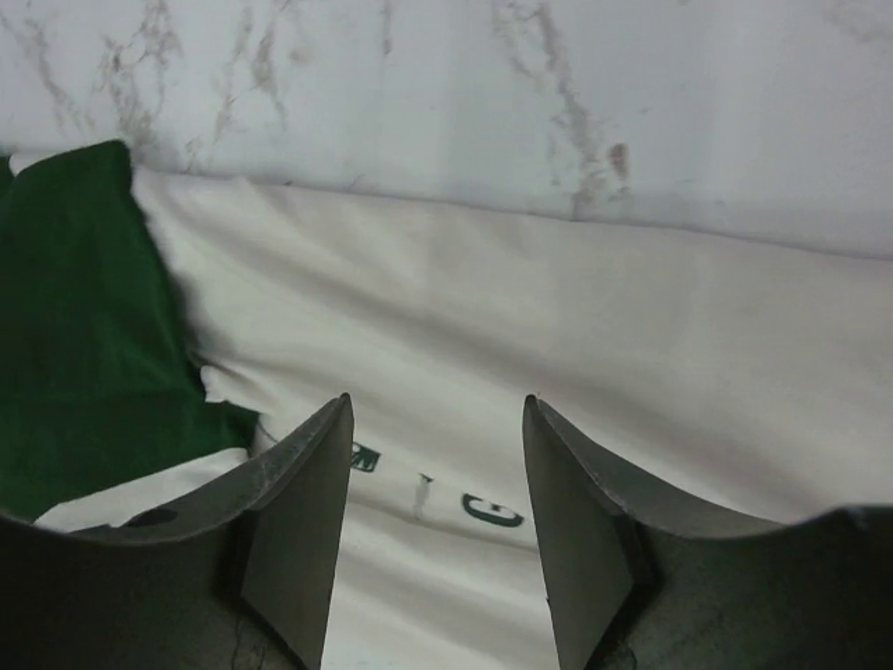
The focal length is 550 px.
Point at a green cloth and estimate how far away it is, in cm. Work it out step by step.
Location: (103, 408)
Edge pixels: (28, 168), (134, 478)
Apparent size = √((134 - 28)² + (478 - 168)²) = 328 px
Physical size ≈ 19.0 cm
Distance = focal length × physical size / apparent size = 550 × 19.0 / 328 = 31.9 cm
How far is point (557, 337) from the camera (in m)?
0.24
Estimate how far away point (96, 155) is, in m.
0.29
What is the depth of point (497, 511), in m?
0.26
